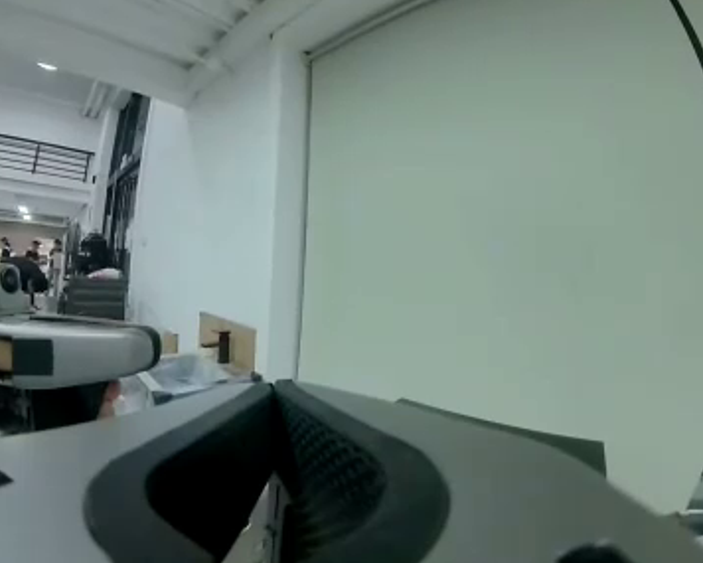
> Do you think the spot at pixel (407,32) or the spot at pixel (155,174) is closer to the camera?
the spot at pixel (407,32)
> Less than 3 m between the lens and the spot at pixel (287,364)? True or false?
true
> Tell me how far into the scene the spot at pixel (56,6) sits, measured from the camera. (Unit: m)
0.72 m
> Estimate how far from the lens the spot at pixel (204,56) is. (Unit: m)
1.50 m
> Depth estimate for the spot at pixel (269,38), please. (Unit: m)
1.29 m
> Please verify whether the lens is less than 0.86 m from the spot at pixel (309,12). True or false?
false
